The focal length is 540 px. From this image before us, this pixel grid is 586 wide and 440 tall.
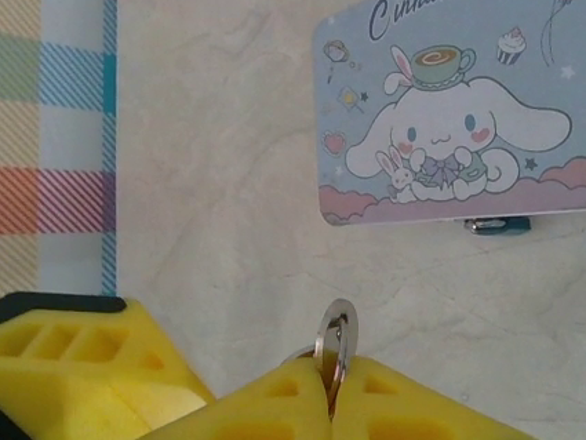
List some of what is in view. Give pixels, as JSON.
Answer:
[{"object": "ring", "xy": [337, 335]}, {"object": "small blue padlock", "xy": [498, 224]}]

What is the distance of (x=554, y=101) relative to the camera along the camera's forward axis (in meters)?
0.224

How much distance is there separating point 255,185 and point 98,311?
36.8cm

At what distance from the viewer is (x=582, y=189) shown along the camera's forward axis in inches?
8.56

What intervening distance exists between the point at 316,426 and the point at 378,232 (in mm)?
331

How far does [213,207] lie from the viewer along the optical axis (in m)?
0.558

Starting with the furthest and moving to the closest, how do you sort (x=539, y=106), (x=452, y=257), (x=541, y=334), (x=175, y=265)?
(x=175, y=265), (x=452, y=257), (x=541, y=334), (x=539, y=106)

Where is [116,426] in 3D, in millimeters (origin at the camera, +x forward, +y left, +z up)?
(129, 40, -47)

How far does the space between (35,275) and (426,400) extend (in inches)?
29.74

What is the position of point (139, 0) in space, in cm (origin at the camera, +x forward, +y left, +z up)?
(68.1, 19.4, 27.9)

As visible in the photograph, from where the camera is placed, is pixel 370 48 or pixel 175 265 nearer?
pixel 370 48

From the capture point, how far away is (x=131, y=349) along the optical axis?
128 millimetres

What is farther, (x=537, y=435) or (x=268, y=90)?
(x=268, y=90)

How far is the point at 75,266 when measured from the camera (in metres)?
0.772

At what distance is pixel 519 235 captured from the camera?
31.5 centimetres

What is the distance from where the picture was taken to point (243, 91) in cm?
51.7

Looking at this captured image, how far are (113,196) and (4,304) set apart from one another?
687 millimetres

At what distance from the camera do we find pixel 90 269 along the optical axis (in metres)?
0.785
